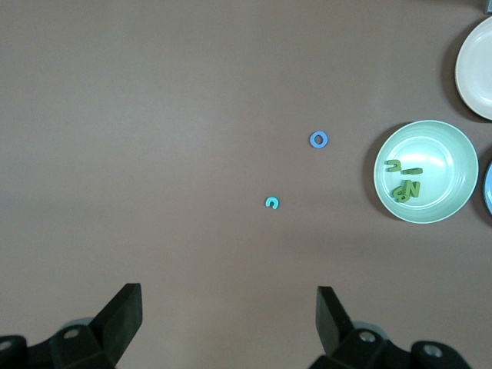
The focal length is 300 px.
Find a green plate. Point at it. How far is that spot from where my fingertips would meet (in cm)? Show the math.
Where the fingertips would meet: pixel (229, 300), depth ~ 16.4 cm
Green plate: pixel (433, 146), depth ~ 57.8 cm
Ahead = object depth - fingertip depth = 57.8 - 16.4 = 41.4 cm
Right of the fingertips ~ 37.2 cm
Down from the fingertips ~ -14.3 cm
Total distance = sqrt(ahead**2 + right**2 + down**2) = sqrt(41.4**2 + 37.2**2 + (-14.3)**2) = 57.5 cm
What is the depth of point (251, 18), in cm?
56.9
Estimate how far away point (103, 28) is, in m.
0.58
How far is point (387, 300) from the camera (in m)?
0.62
